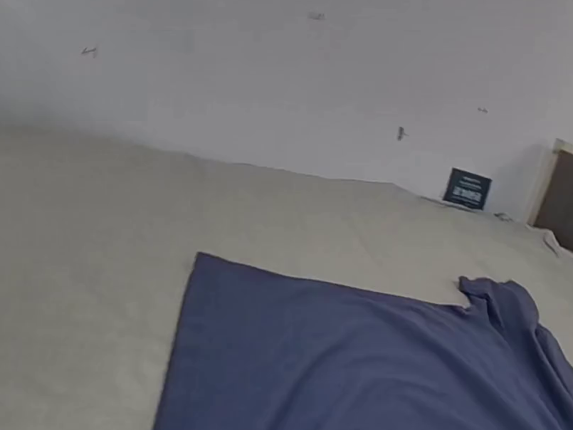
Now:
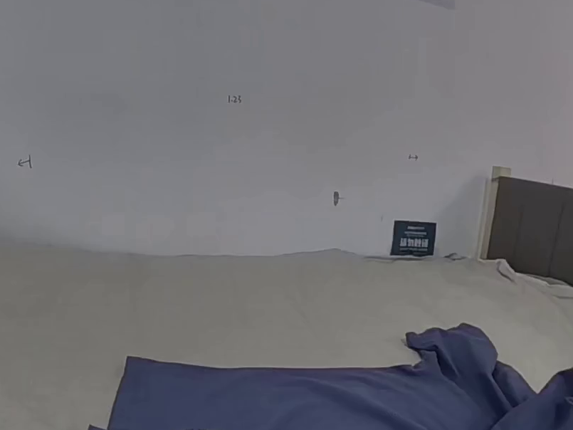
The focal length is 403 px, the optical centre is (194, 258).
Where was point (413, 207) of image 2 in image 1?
[473, 159]
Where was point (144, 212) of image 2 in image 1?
[206, 115]
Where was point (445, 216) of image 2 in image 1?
[502, 175]
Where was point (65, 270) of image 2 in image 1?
[124, 163]
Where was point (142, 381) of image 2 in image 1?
[211, 278]
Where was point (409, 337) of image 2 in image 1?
[462, 281]
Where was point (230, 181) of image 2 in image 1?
[298, 97]
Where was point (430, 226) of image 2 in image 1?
[486, 182]
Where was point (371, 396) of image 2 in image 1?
[426, 327]
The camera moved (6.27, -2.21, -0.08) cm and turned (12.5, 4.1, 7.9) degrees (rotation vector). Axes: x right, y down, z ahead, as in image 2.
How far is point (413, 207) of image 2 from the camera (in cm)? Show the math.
Same point in image 1: (473, 159)
Lens distortion: too large to triangulate
Depth by eye ≈ 122.7 cm
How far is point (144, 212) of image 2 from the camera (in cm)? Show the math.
Same point in image 1: (206, 115)
Lens distortion: too large to triangulate
Depth by eye ≈ 121.7 cm
